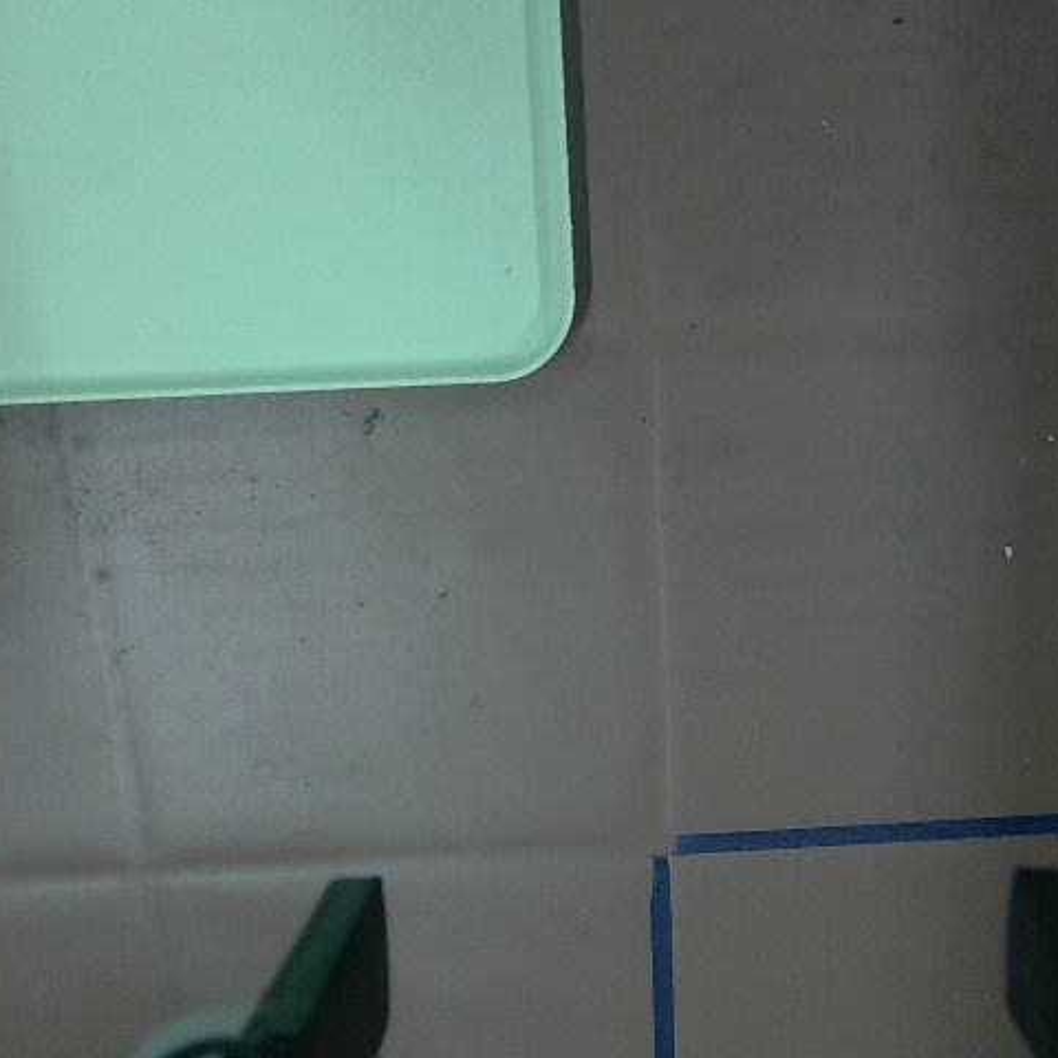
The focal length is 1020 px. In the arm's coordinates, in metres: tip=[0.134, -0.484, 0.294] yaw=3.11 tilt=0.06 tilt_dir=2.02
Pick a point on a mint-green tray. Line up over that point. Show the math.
Mint-green tray: pixel (173, 197)
Spot straight below the gripper: (629, 560)
Gap right in the picture ~ -0.181 m
Gap up in the picture ~ 0.155 m
Picture right, in the arm's axes = (cos(yaw), sin(yaw)) = (cos(3.11), sin(3.11)) = (-1.000, 0.032)
Picture up, in the arm's axes = (-sin(yaw), cos(yaw)) = (-0.032, -1.000)
Move = gap right * picture right + gap up * picture up = -0.181 * (-1.000, 0.032) + 0.155 * (-0.032, -1.000) = (0.176, -0.161) m
New position = tip + move = (0.134, -0.484) + (0.176, -0.161) = (0.310, -0.645) m
Length of the move = sqrt(0.176**2 + (-0.161)**2) = 0.239 m
Lined up before moving (within 0.02 m)? 0.239 >= 0.02, so no
